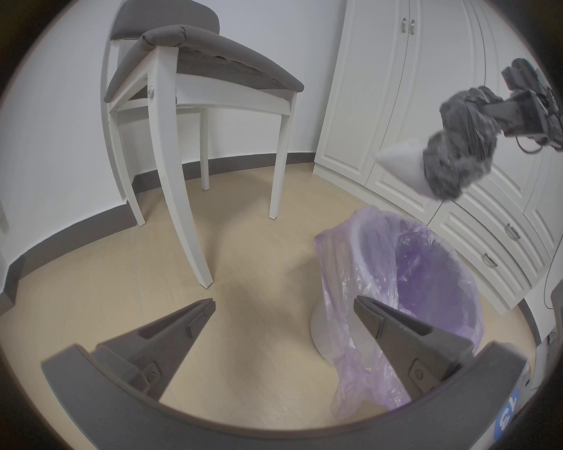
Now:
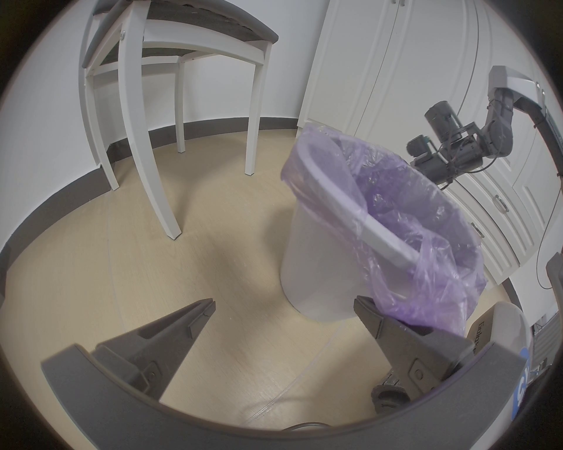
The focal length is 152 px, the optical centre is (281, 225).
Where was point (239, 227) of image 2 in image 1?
[268, 277]
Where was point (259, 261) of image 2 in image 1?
[288, 311]
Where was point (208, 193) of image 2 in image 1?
[236, 238]
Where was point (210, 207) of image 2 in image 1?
[238, 255]
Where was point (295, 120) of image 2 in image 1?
[311, 155]
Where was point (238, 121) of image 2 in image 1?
[259, 157]
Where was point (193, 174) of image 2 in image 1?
[219, 216]
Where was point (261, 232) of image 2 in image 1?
[288, 282]
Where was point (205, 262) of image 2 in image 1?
[238, 312]
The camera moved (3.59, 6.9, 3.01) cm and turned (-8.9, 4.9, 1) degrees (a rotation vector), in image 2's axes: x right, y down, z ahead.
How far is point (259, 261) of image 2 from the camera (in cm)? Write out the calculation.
In image 1: (288, 311)
Lens distortion: too large to triangulate
Depth by eye ≈ 30.9 cm
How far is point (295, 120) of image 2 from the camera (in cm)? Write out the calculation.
In image 1: (311, 155)
Lens distortion: too large to triangulate
Depth by eye ≈ 111.3 cm
